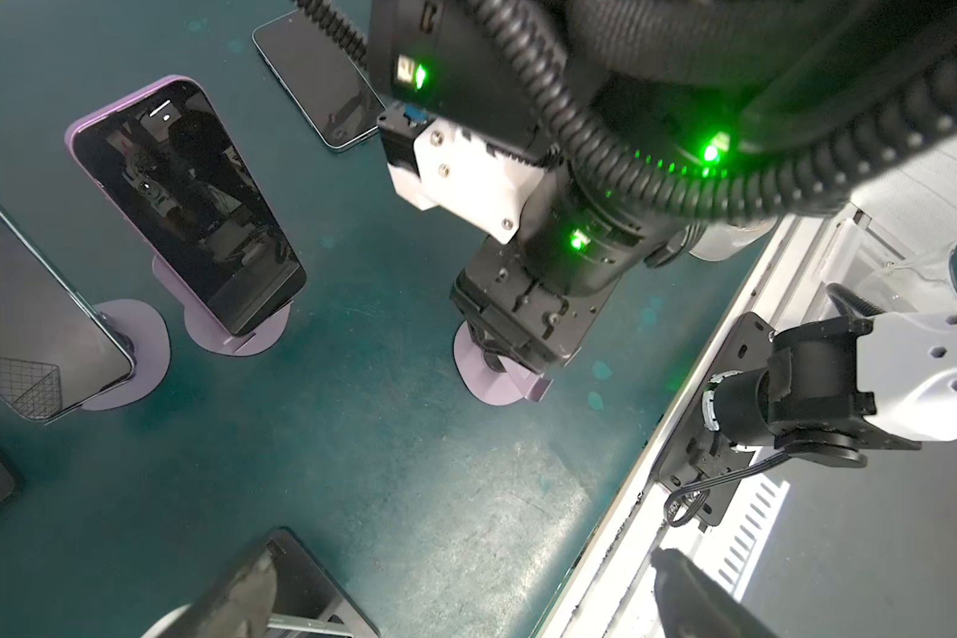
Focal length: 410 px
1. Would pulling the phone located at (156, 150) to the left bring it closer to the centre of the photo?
no
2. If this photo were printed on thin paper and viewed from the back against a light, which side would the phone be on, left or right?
right
